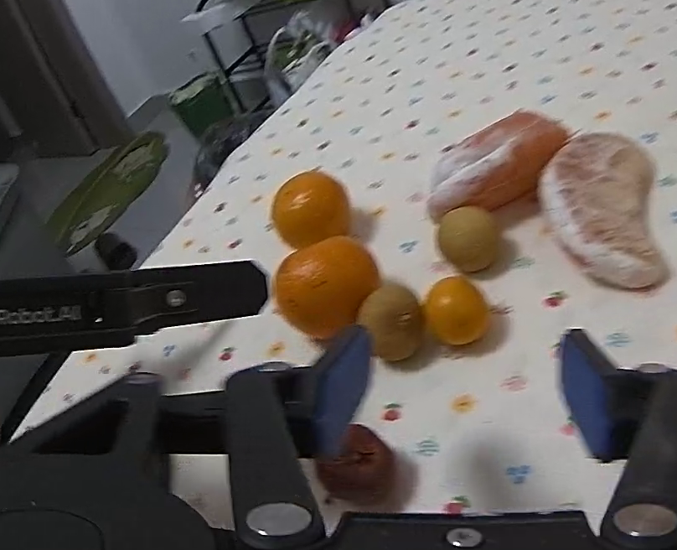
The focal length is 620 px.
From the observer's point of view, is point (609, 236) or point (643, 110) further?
point (643, 110)

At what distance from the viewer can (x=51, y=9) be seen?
2.316 metres

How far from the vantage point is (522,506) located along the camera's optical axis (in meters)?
0.175

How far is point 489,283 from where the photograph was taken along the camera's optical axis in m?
0.246

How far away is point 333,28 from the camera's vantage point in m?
1.819

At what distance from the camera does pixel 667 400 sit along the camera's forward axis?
81 mm

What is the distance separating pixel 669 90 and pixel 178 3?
2.393 meters

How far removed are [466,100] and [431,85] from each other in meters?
0.040

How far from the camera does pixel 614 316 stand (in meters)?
0.207

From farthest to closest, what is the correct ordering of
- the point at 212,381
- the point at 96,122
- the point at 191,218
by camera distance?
the point at 96,122 → the point at 191,218 → the point at 212,381

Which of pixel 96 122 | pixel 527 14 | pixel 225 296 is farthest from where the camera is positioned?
pixel 96 122

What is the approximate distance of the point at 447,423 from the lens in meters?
0.207

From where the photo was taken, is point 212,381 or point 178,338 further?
point 178,338

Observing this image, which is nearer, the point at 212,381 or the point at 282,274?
the point at 282,274

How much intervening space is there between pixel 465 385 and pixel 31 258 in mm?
1554

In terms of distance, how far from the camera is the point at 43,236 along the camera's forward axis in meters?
1.539

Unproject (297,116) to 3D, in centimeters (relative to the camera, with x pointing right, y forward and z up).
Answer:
(-3.1, 43.3, 11.1)

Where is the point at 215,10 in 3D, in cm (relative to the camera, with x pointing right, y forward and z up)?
(-43.2, 190.9, 84.4)

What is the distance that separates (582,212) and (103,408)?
7.56 inches

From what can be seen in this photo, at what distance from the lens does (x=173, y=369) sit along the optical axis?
0.941 feet

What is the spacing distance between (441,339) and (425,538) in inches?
6.67

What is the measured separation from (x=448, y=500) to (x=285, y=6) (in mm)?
1897

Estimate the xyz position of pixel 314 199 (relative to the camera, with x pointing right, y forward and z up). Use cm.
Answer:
(-1.1, 28.7, 3.4)
